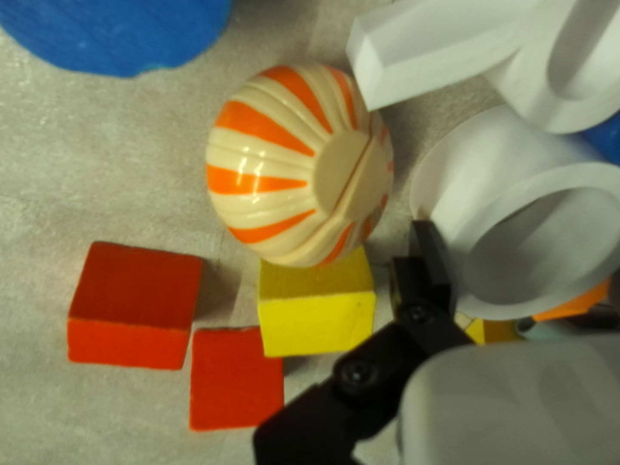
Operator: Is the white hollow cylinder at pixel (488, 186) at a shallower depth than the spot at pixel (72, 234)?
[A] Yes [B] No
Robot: A
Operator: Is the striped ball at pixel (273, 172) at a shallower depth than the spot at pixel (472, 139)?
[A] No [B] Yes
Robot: B
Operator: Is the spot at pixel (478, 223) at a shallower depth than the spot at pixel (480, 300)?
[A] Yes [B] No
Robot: A
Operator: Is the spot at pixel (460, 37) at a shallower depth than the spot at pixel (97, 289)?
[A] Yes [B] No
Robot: A
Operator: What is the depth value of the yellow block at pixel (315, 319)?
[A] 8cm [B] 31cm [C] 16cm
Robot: C
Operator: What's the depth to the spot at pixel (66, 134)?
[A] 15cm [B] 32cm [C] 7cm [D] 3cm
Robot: A
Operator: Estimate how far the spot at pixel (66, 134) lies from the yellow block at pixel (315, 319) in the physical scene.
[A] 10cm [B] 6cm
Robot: A
